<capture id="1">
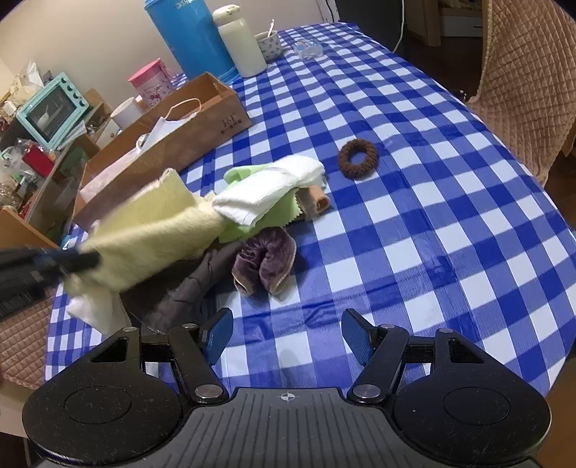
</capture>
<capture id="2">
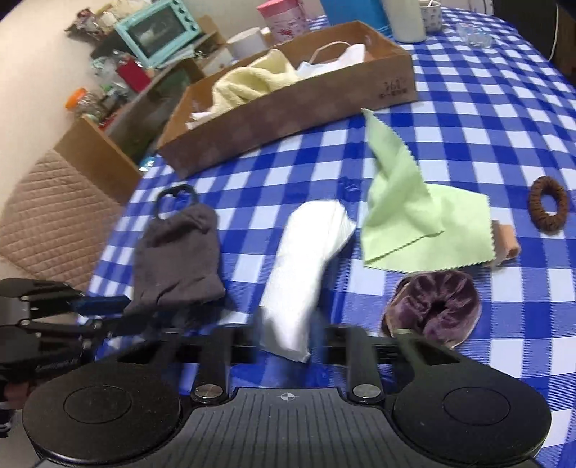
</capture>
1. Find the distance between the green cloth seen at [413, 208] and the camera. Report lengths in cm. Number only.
18.3
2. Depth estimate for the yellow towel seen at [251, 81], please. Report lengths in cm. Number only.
32.8
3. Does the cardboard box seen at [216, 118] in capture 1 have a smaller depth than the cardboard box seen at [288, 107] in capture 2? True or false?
False.
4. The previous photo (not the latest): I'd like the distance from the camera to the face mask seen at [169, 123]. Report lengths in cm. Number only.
49.2
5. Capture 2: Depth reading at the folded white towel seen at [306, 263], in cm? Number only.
14.3
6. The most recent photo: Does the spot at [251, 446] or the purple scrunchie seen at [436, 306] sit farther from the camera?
purple scrunchie seen at [436, 306]
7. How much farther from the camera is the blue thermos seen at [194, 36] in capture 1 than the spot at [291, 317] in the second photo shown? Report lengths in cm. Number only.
29.8
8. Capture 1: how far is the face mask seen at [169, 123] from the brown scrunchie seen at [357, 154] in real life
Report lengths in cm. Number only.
41.9
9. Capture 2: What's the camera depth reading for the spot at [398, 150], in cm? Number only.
17.0
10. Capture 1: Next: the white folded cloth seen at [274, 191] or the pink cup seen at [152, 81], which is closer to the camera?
white folded cloth
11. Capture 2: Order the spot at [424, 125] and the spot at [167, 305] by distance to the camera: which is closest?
spot at [167, 305]
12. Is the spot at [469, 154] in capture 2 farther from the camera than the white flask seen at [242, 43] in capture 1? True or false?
False.
